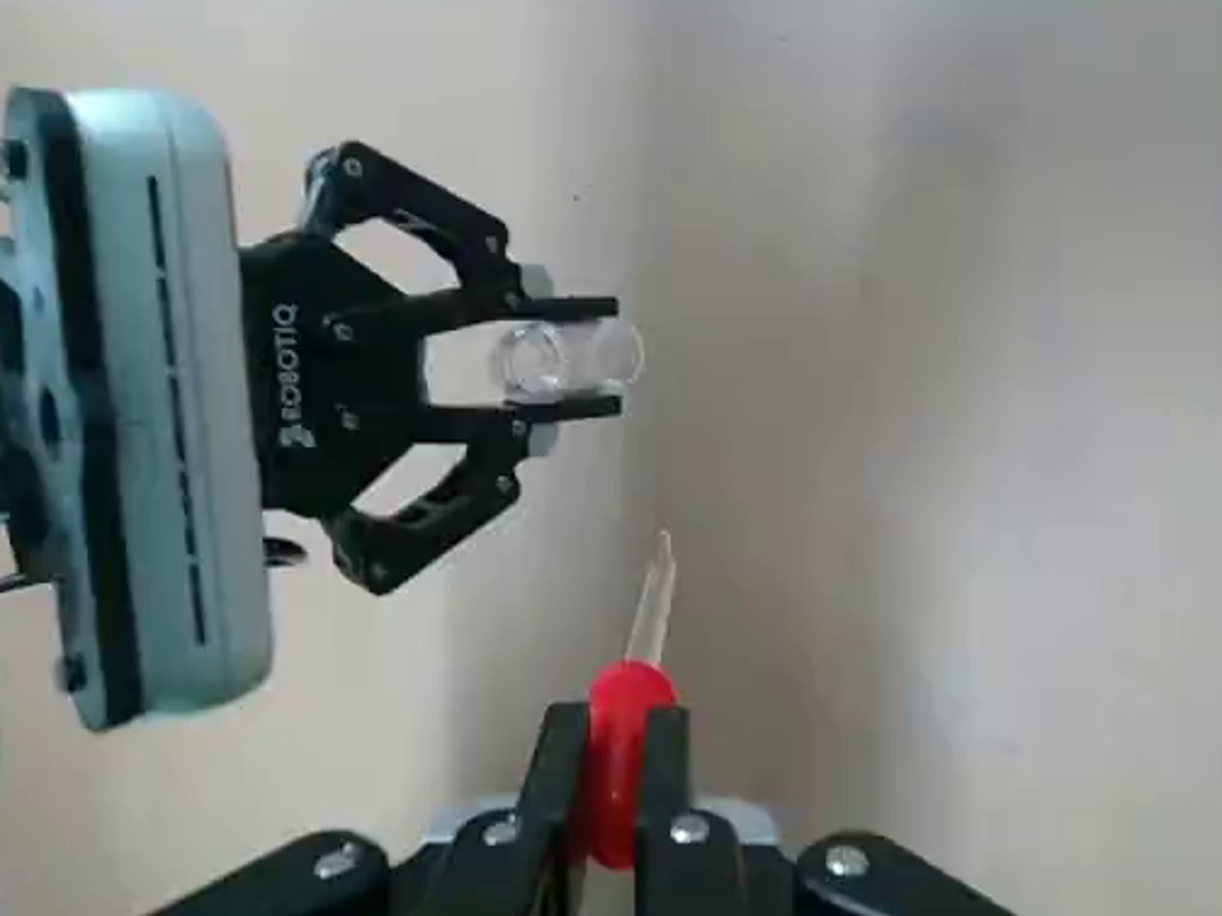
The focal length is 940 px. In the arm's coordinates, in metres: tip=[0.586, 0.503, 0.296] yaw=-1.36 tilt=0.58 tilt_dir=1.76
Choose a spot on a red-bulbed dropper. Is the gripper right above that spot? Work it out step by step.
Red-bulbed dropper: pixel (628, 717)
Where the gripper would land: (1034, 489)
Gap right in the image ≈ 0.004 m
Gap up in the image ≈ 0.008 m (measured parallel to the ground, though from here the point appears below the landing spot)
Image right, in the arm's axes = (cos(yaw), sin(yaw)) = (cos(-1.36), sin(-1.36)) = (0.209, -0.978)
Image up, in the arm's axes = (-sin(yaw), cos(yaw)) = (0.978, 0.209)
Move = gap right × image right + gap up × image up = 0.004 × (0.209, -0.978) + 0.008 × (0.978, 0.209) = (0.009, -0.002) m
Target = tip + move = (0.586, 0.503) + (0.009, -0.002) = (0.595, 0.501) m
Length of the move = √(0.009² + (-0.002)²) = 0.009 m
Lined up (within 0.02 m)? 0.009 < 0.02, so yes
